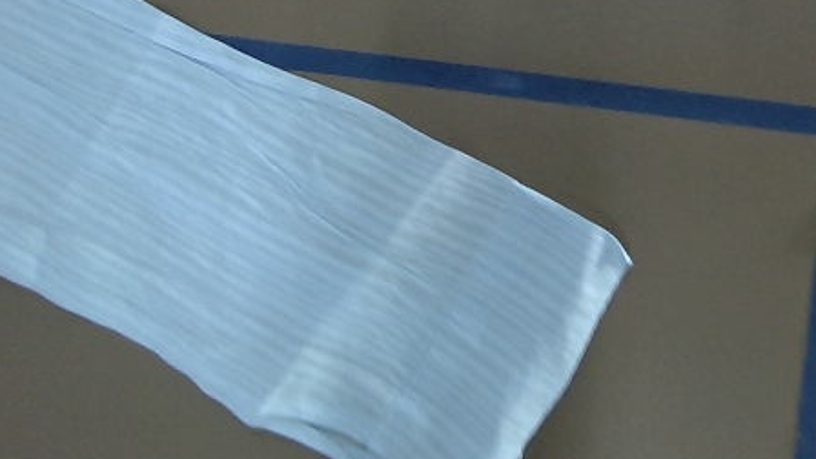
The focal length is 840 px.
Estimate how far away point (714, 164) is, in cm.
30.2
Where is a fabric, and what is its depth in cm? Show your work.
Position in the image: (385, 303)
Edge pixels: (112, 327), (262, 64)
Size in the image = √((262 - 112)² + (327 - 64)²) = 303 px
Real size ≈ 11.6 cm
Depth = focal length · real size / size in the image = 840 · 11.6 / 303 = 32.2 cm
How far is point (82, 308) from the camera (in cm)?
32.3
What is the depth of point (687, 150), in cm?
30.3
